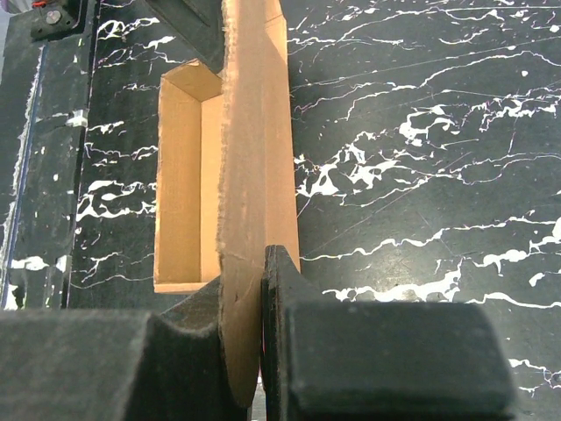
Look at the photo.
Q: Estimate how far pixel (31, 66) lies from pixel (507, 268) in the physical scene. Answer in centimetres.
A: 53.3 cm or so.
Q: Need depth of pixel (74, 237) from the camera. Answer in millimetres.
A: Roughly 325 mm.
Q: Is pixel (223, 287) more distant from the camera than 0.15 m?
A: no
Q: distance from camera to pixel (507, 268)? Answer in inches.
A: That's 9.4 in.
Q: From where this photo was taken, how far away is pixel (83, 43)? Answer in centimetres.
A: Somewhere near 40.6 cm.
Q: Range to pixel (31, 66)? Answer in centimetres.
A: Roughly 40.8 cm from the viewpoint.
